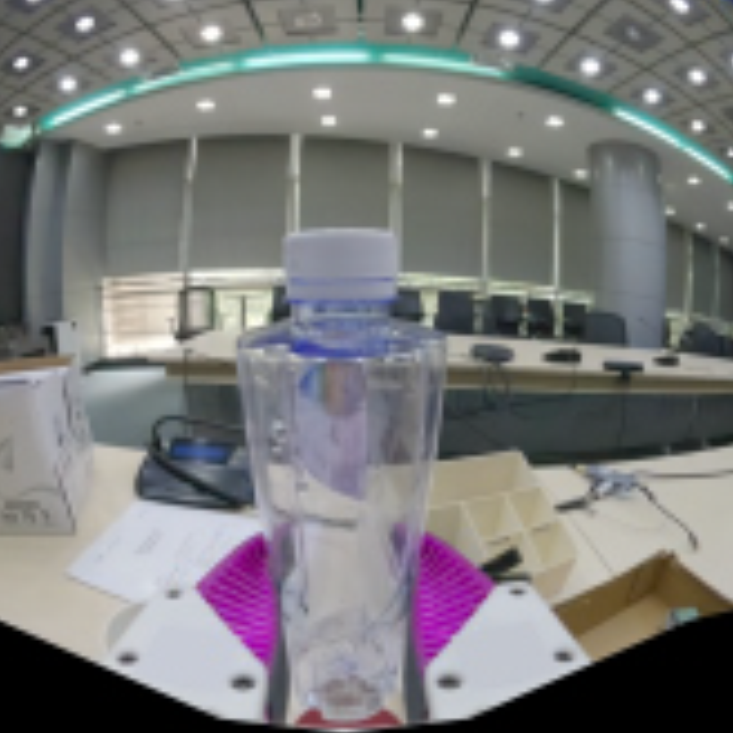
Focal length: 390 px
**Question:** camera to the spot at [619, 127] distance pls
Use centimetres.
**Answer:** 272.6 cm

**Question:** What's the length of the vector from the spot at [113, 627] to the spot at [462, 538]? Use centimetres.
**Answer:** 35.5 cm

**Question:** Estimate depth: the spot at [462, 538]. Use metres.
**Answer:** 0.394 m

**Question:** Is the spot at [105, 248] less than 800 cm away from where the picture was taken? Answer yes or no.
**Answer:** Yes

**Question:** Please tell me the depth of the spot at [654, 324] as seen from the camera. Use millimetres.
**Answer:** 3345 mm

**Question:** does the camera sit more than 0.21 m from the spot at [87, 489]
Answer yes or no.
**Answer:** Yes

